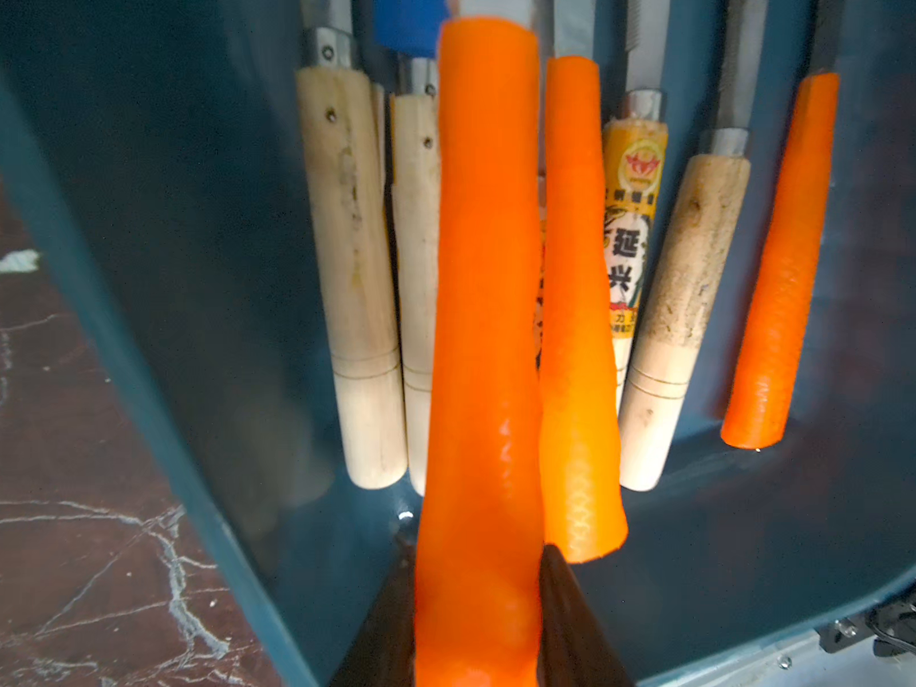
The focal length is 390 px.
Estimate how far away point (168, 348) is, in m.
0.076
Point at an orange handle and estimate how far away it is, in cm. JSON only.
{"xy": [768, 366], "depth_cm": 17.2}
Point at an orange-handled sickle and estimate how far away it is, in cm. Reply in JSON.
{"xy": [580, 439], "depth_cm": 12.4}
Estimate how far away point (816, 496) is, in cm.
18.0
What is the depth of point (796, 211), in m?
0.154
